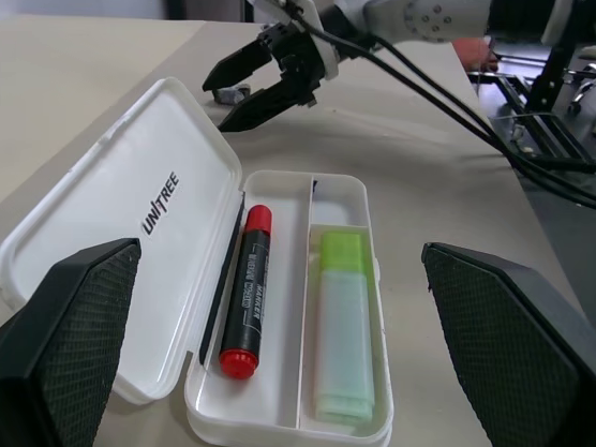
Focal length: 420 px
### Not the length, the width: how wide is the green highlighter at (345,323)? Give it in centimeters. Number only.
2.5

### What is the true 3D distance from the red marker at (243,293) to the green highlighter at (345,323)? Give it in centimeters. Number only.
5.1

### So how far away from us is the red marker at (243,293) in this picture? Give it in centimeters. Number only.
20.9

